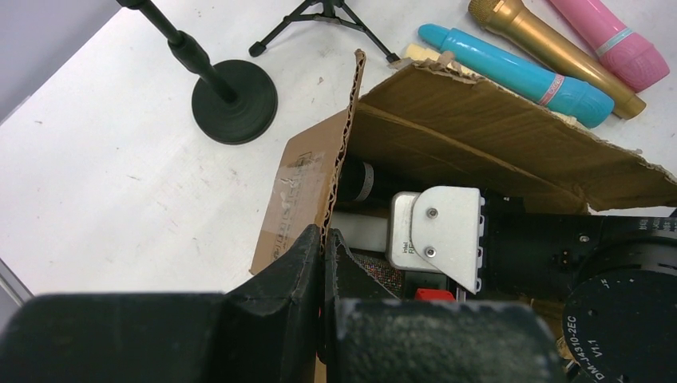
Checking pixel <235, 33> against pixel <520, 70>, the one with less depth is pixel <520, 70>.
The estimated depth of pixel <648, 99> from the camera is 16.4 in.
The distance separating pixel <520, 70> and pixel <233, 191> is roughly 14.6 in.
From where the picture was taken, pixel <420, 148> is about 9.3 in away.
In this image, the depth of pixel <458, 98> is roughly 6.6 in.
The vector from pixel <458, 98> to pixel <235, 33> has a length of 15.3 in.
